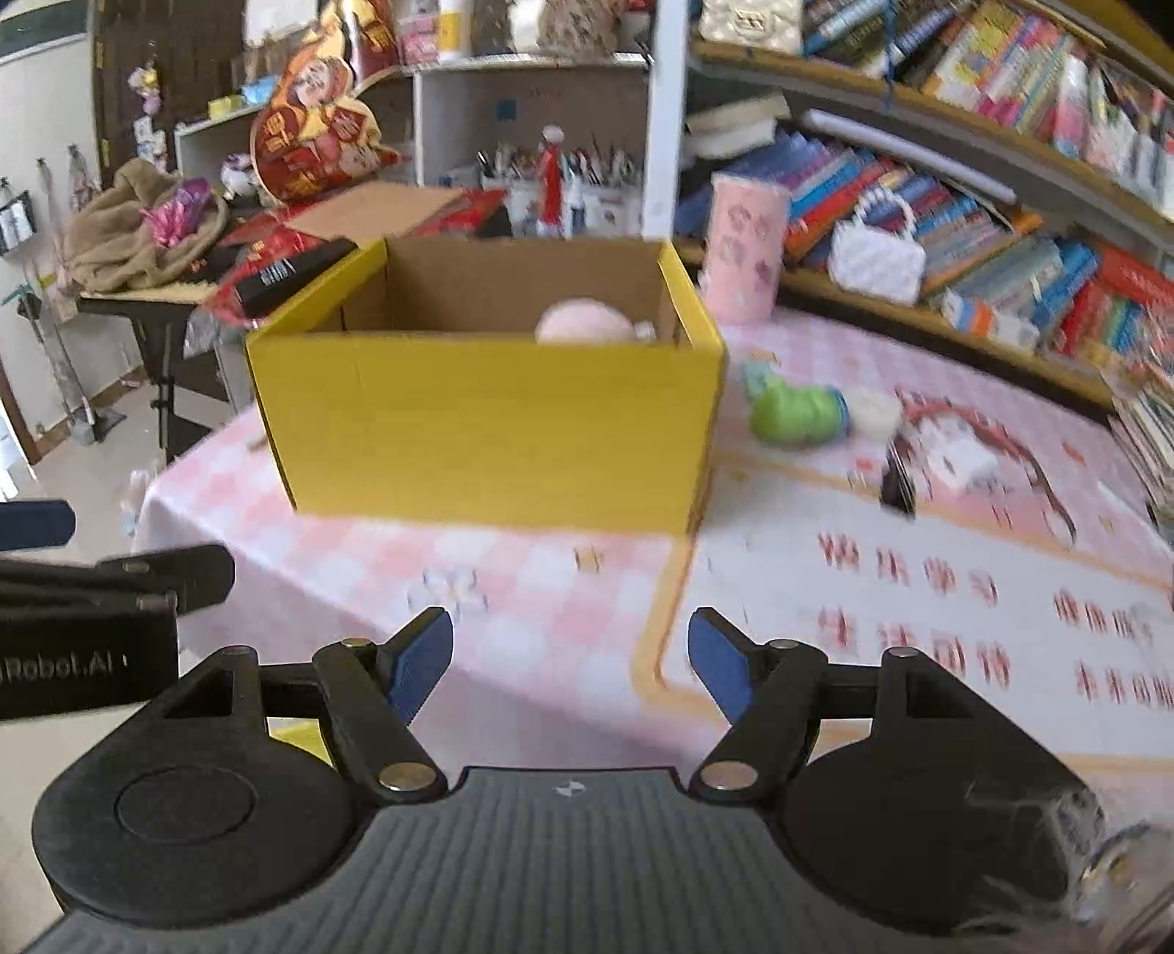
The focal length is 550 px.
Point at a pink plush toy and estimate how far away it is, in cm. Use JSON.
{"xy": [584, 323], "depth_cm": 37.3}
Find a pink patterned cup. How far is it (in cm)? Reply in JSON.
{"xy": [745, 254], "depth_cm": 52.8}
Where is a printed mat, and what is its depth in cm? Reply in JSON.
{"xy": [954, 588], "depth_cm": 28.3}
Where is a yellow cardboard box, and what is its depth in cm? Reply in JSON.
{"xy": [497, 434], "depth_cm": 27.1}
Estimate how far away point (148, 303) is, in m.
0.675
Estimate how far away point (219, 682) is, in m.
0.072
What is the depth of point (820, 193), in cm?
60.7
